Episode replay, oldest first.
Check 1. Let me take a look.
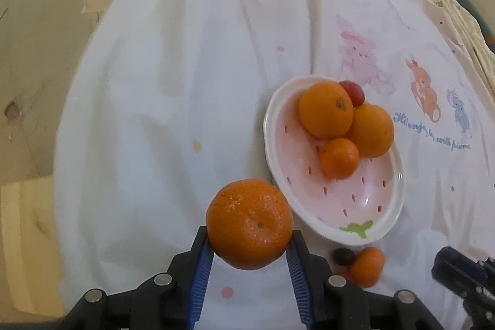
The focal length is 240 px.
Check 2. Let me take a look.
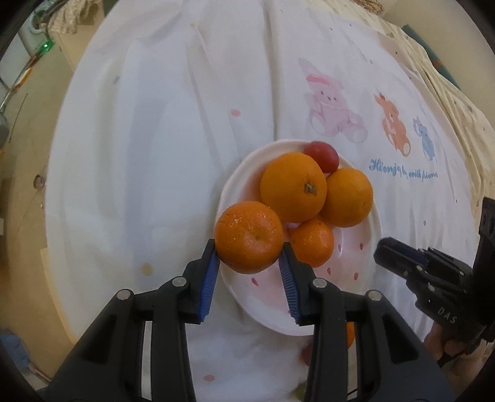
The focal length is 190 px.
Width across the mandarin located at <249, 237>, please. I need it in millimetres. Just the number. 40
